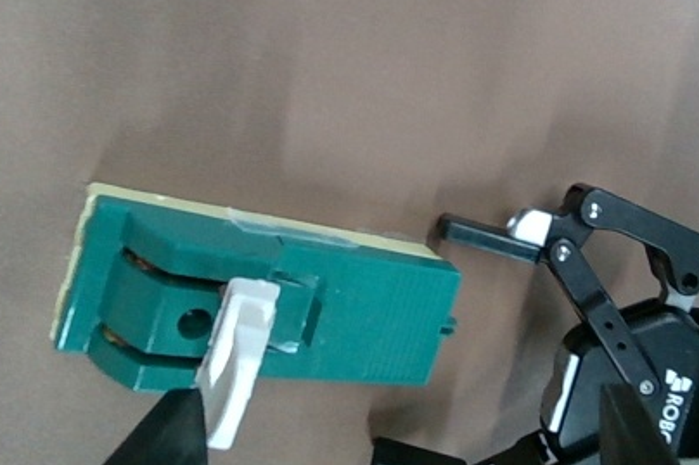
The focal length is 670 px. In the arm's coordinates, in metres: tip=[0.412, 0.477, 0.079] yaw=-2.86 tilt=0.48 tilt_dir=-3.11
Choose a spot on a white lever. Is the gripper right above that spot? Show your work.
White lever: at (246, 315)
Going straight down, the gripper lands at: (336, 309)
Gap right in the picture ≈ -0.032 m
Gap up in the picture ≈ 0.019 m
Picture right, in the arm's axes = (cos(yaw), sin(yaw)) = (cos(-2.86), sin(-2.86)) = (-0.961, -0.278)
Picture up, in the arm's axes = (-sin(yaw), cos(yaw)) = (0.278, -0.961)
Move = gap right × picture right + gap up × picture up = -0.032 × (-0.961, -0.278) + 0.019 × (0.278, -0.961) = (0.036, -0.009) m
Target = tip + move = (0.412, 0.477) + (0.036, -0.009) = (0.448, 0.468) m
Length of the move = √(0.036² + (-0.009)²) = 0.037 m
Lined up (within 0.02 m)? 0.037 ≥ 0.02, so no
